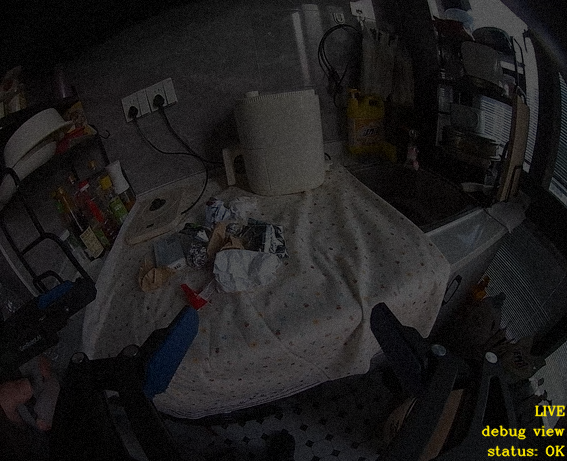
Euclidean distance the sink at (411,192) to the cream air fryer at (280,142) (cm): 49.2
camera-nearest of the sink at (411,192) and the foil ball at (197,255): foil ball
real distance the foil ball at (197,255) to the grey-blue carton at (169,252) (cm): 8.9
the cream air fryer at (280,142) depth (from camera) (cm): 44.1
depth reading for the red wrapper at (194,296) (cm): 30.1
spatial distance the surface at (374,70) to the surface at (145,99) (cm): 72.1
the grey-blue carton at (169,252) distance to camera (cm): 39.9
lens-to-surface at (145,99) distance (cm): 43.8
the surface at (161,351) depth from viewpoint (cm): 6.9
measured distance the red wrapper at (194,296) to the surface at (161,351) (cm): 24.9
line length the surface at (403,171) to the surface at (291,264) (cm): 55.8
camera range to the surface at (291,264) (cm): 35.4
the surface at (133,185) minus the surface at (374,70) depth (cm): 10.0
